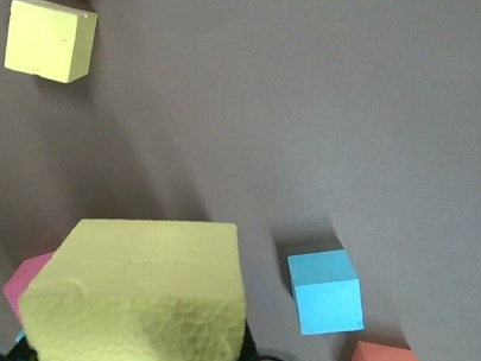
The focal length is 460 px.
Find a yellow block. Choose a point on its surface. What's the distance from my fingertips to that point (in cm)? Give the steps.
Where the fingertips would meet: pixel (145, 339), depth ≈ 16.4 cm
Yellow block: pixel (50, 36), depth ≈ 39.0 cm
Ahead = object depth − fingertip depth = 39.0 − 16.4 = 22.6 cm
Right of the fingertips ≈ -9.5 cm
Down from the fingertips ≈ -17.2 cm
Distance = √(ahead² + right² + down²) = √(22.6² + (-9.5)² + (-17.2)²) = 29.9 cm
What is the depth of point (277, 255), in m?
0.502
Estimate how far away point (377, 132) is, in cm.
44.7
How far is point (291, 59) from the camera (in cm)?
43.4
